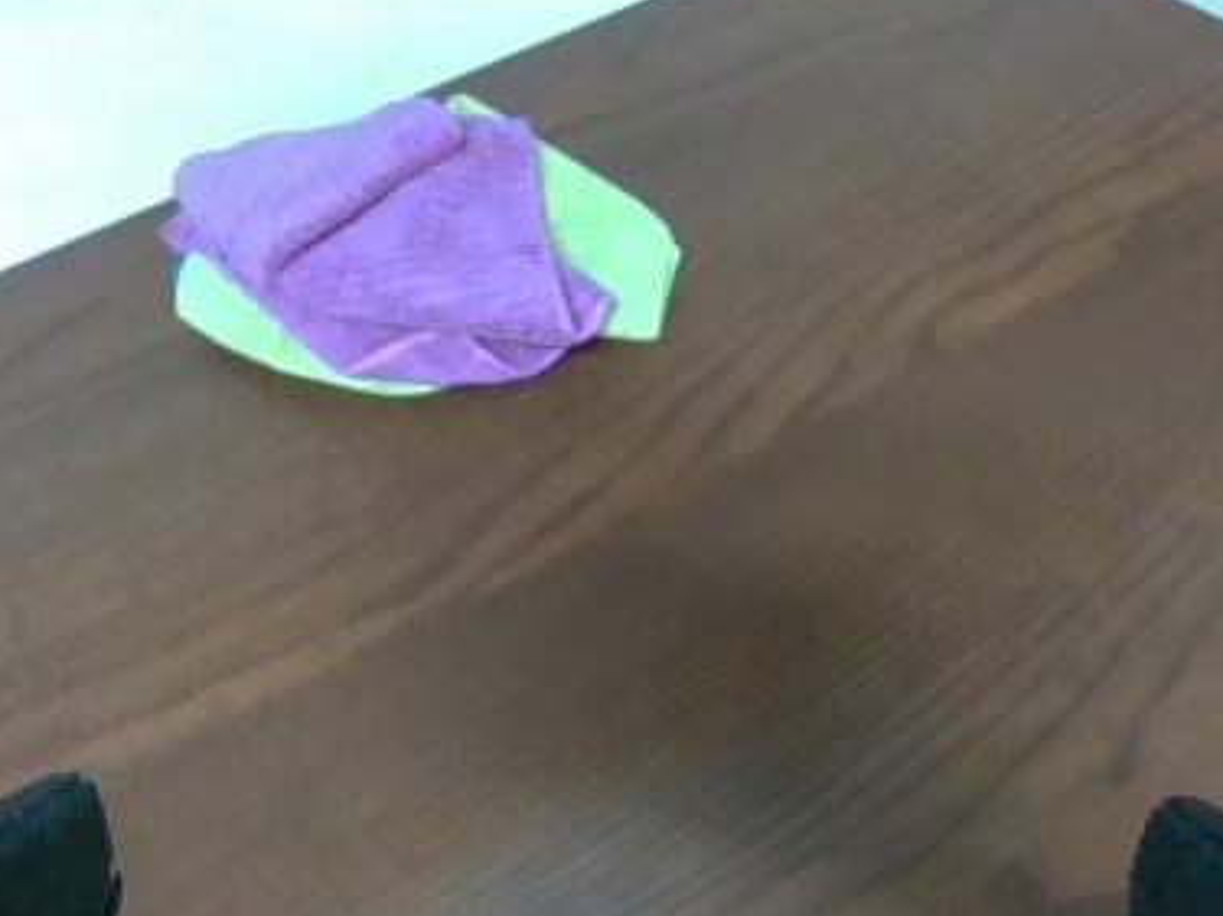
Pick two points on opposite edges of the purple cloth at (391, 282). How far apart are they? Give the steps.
Actual size ≈ 12.1 cm
Edge pixels: (352, 124), (416, 380)
Size in pixels = √((416 − 352)² + (380 − 124)²) = 264 px
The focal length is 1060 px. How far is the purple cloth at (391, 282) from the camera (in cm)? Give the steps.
Depth = focal length × actual size ÷ size in pixels = 1060 × 12.1 ÷ 264 = 48.6 cm
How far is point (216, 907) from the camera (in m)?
0.349
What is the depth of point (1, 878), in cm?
7.9
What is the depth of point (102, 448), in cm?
48.9
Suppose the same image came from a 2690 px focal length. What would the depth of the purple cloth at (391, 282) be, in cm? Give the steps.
Depth = focal length × actual size ÷ size in pixels = 2690 × 12.1 ÷ 264 = 123.3 cm
